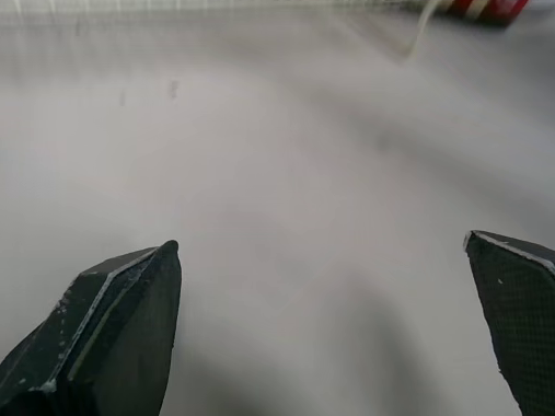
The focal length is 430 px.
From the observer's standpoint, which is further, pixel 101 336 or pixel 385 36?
pixel 385 36

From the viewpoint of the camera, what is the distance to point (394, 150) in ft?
0.60

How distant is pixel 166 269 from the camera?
0.286 feet

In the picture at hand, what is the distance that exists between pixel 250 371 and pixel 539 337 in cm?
6.2

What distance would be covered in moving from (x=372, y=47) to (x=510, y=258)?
0.20 m

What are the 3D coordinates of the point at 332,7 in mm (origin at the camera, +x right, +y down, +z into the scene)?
(35, -130, 281)

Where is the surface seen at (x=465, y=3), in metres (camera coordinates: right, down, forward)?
(0.137, -0.149, 0.315)

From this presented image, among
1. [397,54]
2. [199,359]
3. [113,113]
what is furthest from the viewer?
[397,54]

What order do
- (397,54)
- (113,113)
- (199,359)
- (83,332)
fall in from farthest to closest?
(397,54) → (113,113) → (199,359) → (83,332)

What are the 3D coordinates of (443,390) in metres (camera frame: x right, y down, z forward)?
(0.042, 0.045, 0.105)

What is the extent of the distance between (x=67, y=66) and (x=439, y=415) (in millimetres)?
194

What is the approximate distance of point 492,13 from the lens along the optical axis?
31.8 cm

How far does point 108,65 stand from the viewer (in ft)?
0.64

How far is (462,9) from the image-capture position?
317mm

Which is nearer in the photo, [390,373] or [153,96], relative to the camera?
[390,373]

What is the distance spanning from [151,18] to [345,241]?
17.1cm

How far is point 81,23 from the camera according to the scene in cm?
21.8

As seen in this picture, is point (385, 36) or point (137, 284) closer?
point (137, 284)

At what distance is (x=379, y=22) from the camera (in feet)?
0.92

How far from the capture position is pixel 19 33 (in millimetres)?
203

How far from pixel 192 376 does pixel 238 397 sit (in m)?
0.01

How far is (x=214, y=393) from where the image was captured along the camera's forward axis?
0.10 meters

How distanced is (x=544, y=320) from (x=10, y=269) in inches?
4.82
